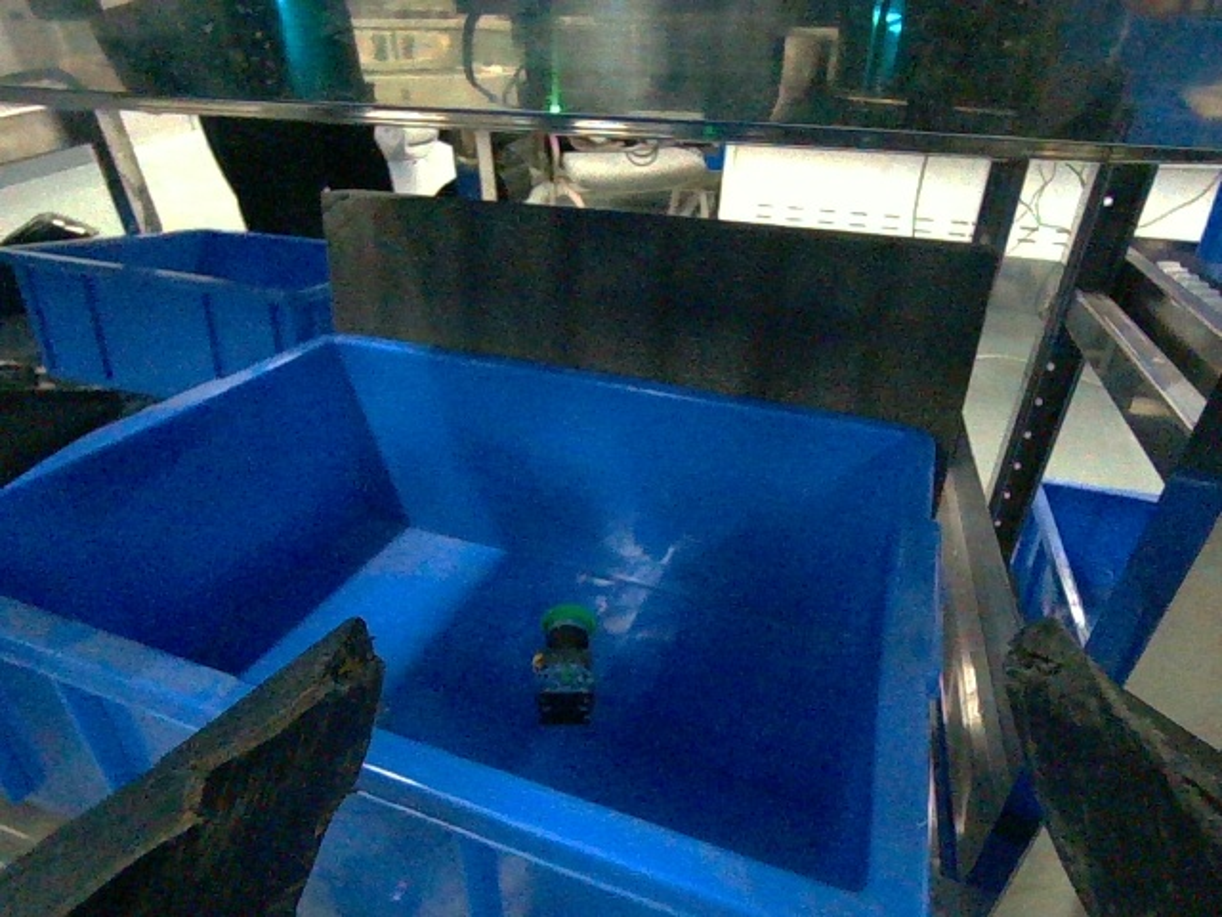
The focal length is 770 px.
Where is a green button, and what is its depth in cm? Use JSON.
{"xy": [564, 660], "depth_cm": 48.8}
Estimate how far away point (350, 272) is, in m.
0.600
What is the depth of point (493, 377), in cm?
57.0
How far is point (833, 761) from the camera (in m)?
0.459
